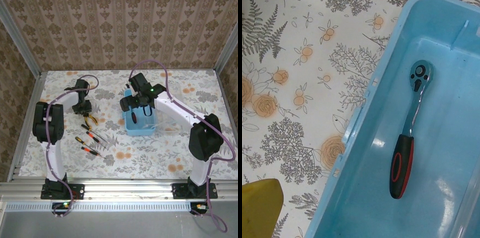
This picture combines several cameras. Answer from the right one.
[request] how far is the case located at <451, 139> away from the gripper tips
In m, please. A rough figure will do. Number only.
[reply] 0.16
